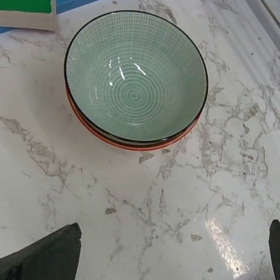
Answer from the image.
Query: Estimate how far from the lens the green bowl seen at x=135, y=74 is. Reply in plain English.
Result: In this image, the depth of the green bowl seen at x=135, y=74 is roughly 0.298 meters.
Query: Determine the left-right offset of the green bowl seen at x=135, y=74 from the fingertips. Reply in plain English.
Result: The lateral move that lines the hand up with the green bowl seen at x=135, y=74 is 0.036 meters left.
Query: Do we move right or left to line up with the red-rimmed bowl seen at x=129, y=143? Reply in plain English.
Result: Measured against the claw, the red-rimmed bowl seen at x=129, y=143 lies left.
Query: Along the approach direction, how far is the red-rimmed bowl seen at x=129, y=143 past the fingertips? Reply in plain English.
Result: In the gripper's forward direction, the gap from the tips to the red-rimmed bowl seen at x=129, y=143 measures 0.105 meters.
